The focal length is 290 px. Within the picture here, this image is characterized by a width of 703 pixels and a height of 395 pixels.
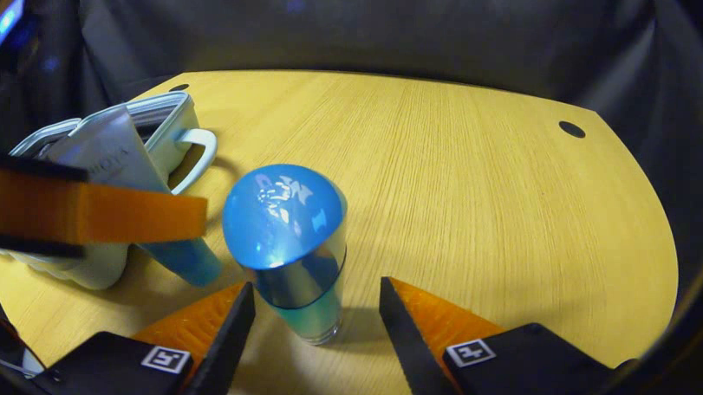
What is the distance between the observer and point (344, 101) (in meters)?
0.448

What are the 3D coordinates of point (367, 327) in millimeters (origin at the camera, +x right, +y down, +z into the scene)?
(15, 110, 185)

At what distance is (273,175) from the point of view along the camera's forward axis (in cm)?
8.6

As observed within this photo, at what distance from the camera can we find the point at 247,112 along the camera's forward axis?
42.8cm

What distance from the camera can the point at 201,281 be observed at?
0.187 metres

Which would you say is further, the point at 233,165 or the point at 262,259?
the point at 233,165

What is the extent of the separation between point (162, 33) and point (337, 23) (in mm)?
529

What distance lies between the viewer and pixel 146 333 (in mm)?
75

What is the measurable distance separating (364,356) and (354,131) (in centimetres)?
31.5

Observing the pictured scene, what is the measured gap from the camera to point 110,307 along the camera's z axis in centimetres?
16.6

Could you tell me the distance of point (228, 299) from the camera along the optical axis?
0.123 m

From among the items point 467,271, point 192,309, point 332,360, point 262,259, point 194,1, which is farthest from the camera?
point 194,1

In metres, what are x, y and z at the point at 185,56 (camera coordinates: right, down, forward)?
(-0.459, -0.444, 0.579)

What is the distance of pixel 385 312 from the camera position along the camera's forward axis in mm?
145

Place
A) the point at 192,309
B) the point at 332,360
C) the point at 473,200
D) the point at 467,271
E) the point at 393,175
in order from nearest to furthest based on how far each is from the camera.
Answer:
the point at 192,309
the point at 332,360
the point at 467,271
the point at 473,200
the point at 393,175

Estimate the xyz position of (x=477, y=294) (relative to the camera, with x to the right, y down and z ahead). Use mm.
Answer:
(105, 92, 200)

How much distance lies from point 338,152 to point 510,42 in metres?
0.455

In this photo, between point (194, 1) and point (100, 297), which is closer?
point (100, 297)

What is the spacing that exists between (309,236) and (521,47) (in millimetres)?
610

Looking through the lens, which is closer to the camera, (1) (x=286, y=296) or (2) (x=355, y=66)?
(1) (x=286, y=296)

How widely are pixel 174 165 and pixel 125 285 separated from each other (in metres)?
0.178

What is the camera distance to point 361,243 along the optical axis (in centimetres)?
24.4

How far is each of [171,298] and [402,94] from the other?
490mm
